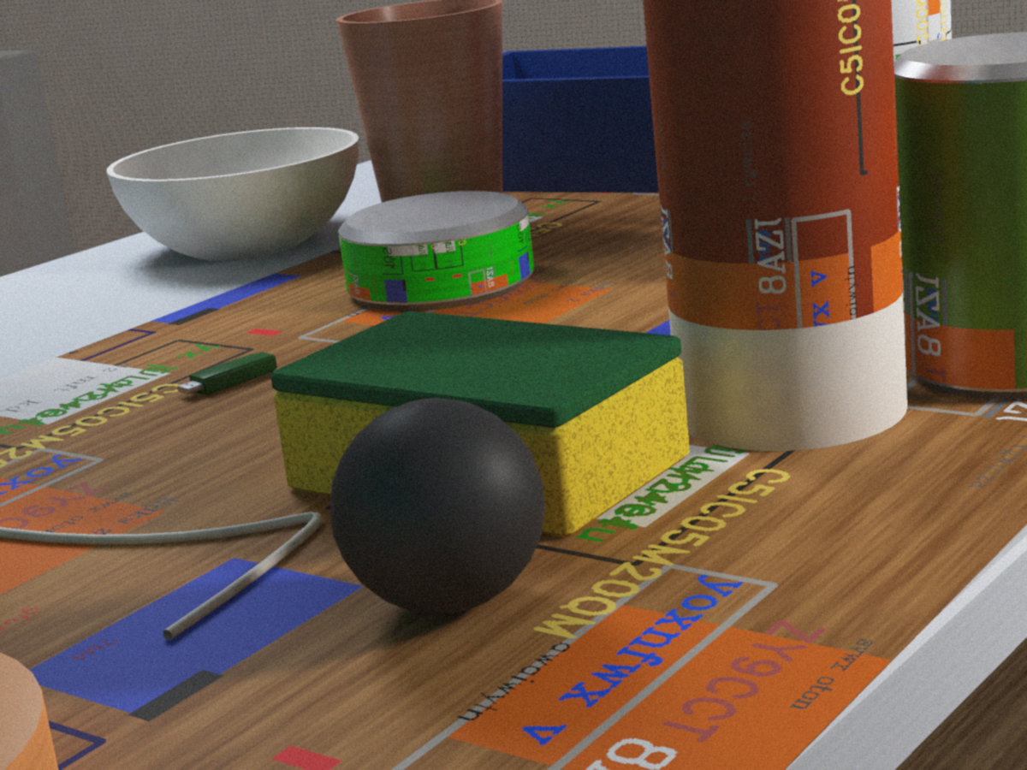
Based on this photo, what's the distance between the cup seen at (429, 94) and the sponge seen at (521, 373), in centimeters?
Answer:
About 34.1 cm
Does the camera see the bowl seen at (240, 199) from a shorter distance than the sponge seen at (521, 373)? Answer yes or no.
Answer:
No
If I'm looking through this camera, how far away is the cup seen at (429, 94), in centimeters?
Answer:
About 84.1 cm
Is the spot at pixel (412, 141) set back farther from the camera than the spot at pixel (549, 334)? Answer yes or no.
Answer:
Yes
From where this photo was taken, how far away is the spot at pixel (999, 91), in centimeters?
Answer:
About 54.6 cm
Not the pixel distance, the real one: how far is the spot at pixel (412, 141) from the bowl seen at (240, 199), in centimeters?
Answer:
About 8.7 cm
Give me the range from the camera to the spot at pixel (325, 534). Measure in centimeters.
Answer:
About 53.3 cm
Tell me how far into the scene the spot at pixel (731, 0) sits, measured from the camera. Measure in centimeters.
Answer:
About 51.7 cm
